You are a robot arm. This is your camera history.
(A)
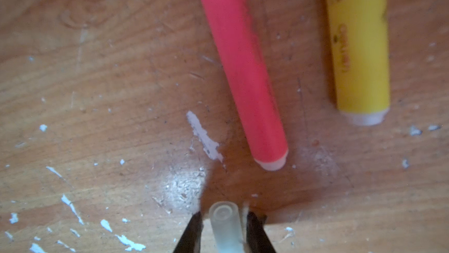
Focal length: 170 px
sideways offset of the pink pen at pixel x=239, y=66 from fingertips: right by 7 mm
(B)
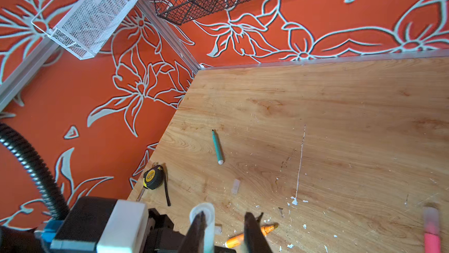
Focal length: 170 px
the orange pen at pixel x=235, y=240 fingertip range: 345 mm
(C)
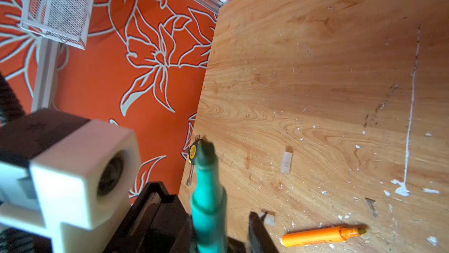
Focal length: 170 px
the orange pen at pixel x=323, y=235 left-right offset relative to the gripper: right by 136 mm
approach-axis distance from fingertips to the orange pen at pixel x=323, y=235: 82 mm
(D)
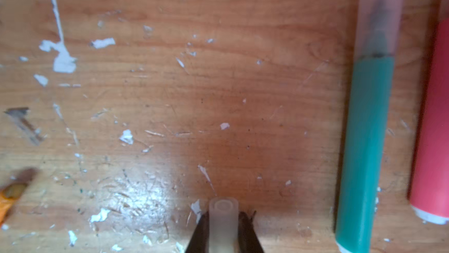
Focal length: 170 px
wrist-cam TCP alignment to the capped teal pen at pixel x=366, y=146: right by 70 mm; up by 40 mm
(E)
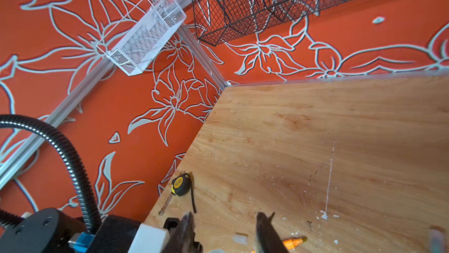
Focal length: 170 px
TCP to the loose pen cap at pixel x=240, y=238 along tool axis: 203 mm
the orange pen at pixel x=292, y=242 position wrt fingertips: right by 143 mm; down by 278 mm; forward by 152 mm
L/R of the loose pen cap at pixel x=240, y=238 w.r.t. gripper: right
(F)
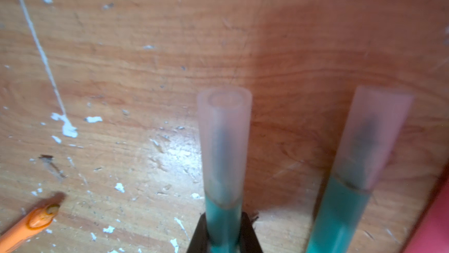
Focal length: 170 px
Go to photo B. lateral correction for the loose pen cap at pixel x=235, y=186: right
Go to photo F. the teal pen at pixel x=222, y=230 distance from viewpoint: 75 mm
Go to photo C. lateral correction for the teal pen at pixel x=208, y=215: left by 5 mm
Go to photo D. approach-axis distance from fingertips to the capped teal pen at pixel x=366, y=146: 8 mm
